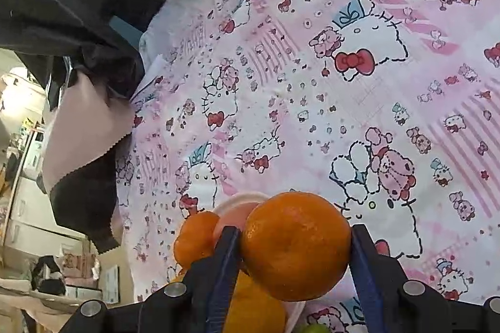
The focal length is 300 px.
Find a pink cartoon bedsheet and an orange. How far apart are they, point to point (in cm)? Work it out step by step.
Pink cartoon bedsheet: pixel (446, 41), depth ≈ 26.5 cm
Orange: pixel (296, 238), depth ≈ 10.5 cm
Offset across the image ≈ 22.0 cm
Depth offset = 26.5 − 10.5 = 16.0 cm
Distance = √(offset across the image² + depth offset²) = √(22.0² + 16.0²) = 27.2 cm
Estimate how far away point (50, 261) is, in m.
1.69
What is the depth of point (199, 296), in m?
0.08
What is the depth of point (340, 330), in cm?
25.1
